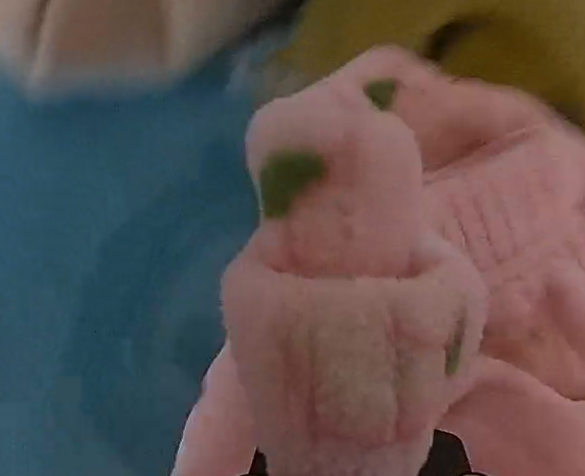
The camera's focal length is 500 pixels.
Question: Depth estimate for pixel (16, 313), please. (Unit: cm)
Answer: 28.7 centimetres.

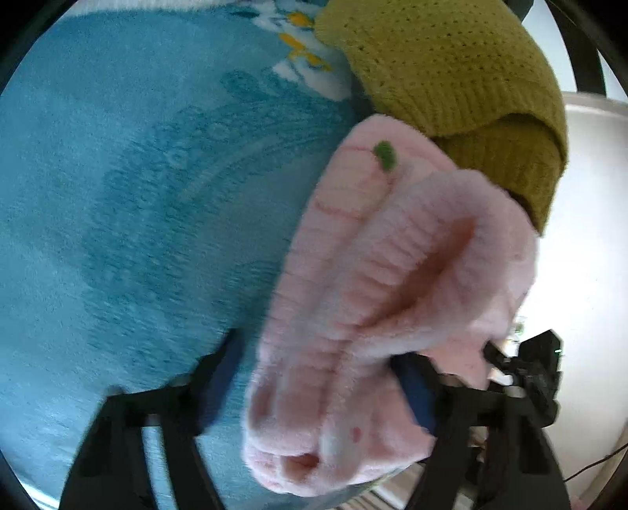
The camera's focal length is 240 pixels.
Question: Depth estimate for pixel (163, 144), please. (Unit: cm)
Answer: 9.6 centimetres.

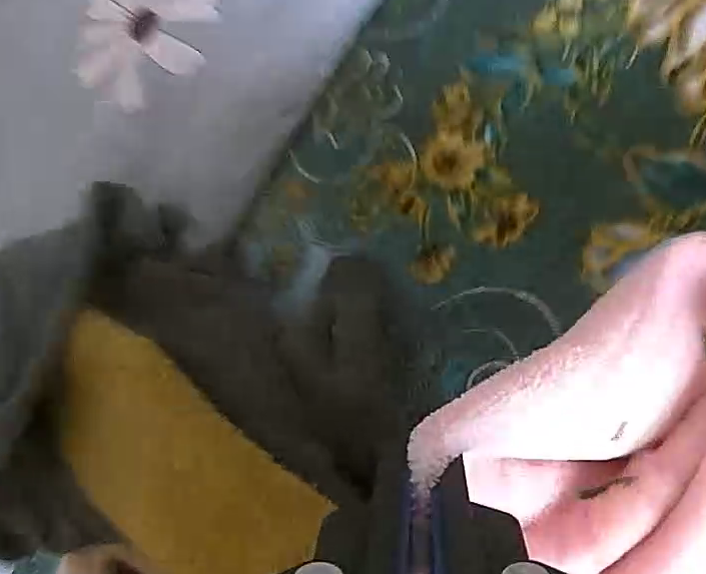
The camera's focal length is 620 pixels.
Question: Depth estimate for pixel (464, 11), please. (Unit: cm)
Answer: 38.3 centimetres.

